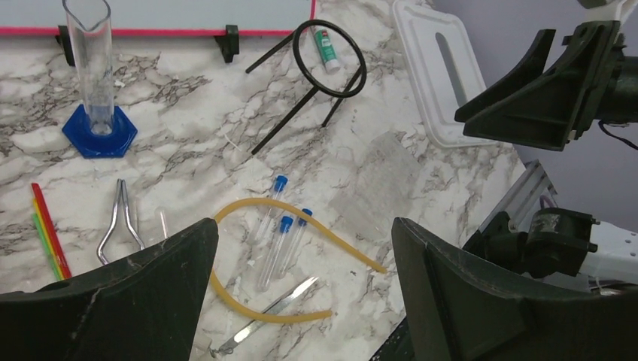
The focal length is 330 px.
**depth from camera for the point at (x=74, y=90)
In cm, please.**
29.8 cm

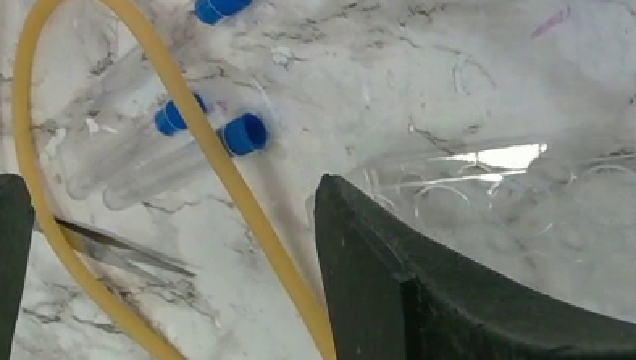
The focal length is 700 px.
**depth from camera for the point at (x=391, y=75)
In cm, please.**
21.6 cm

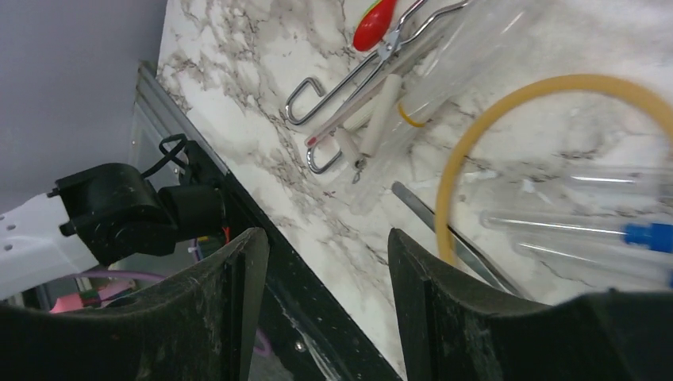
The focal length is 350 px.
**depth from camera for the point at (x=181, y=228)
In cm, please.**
35.4 cm

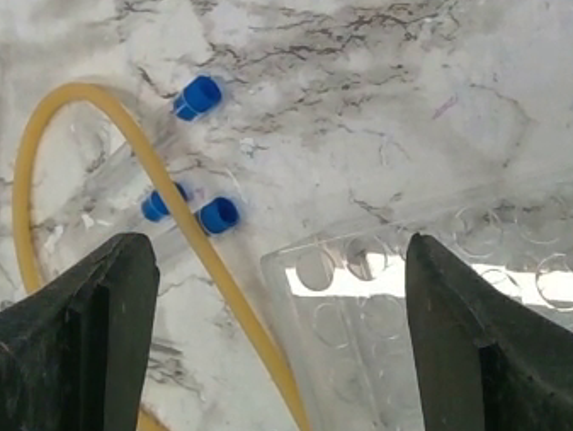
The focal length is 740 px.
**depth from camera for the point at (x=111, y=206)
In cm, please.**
33.7 cm

